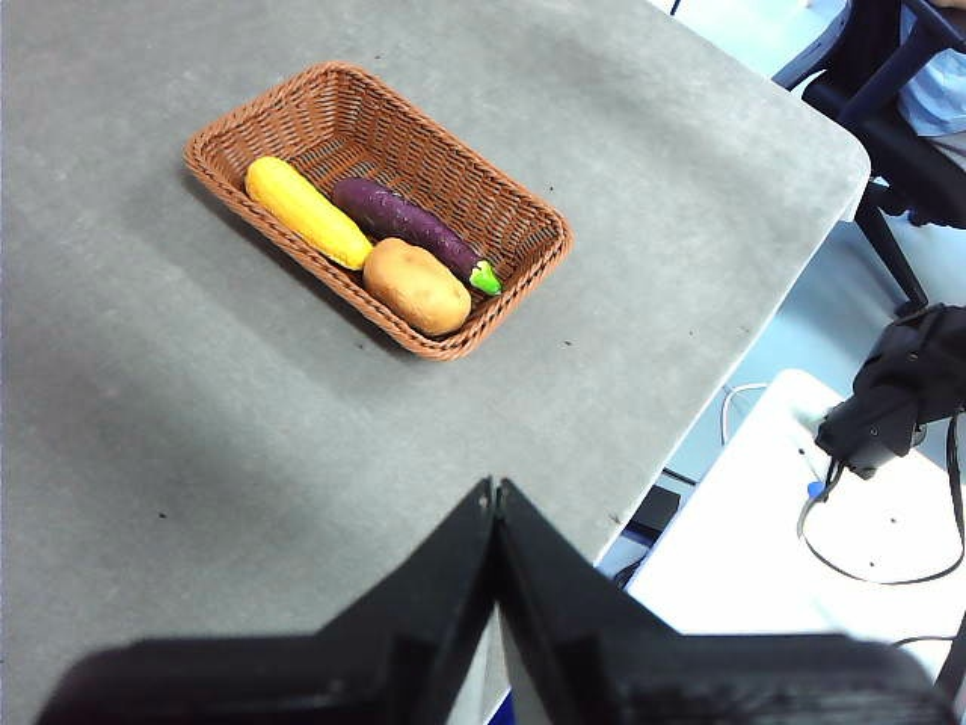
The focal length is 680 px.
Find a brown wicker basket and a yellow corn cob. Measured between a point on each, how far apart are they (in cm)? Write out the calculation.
Brown wicker basket: at (521, 212), depth ≈ 60.8 cm
Yellow corn cob: at (305, 209), depth ≈ 56.2 cm
Gap across the image ≈ 17.9 cm
Depth gap = 60.8 - 56.2 = 4.6 cm
Distance = sqrt(gap across the image^2 + depth gap^2) = sqrt(17.9^2 + 4.6^2) = 18.5 cm
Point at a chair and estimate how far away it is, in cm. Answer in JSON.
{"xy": [891, 106], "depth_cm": 140.5}
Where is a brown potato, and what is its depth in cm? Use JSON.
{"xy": [418, 286], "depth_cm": 54.5}
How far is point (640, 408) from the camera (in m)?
0.594
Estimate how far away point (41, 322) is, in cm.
52.7
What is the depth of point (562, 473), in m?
0.549
